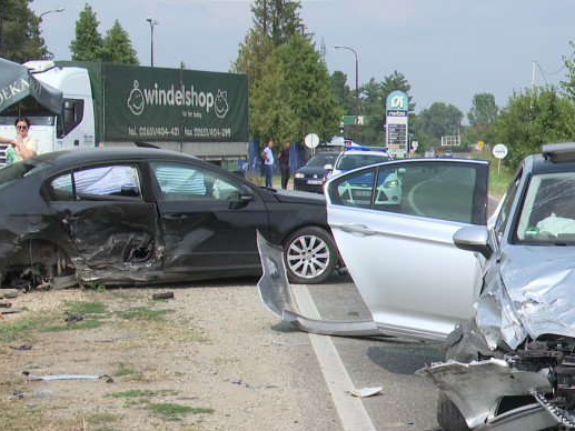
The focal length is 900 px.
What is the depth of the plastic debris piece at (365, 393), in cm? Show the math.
Edge pixels: (349, 392), (382, 390)
Real size ≈ 22.6 cm
Size in the image = √((382 - 349)² + (392 - 390)²) = 33 px
Distance from the camera = focal length · real size / size in the image = 900 · 22.6 / 33 = 616.4 cm
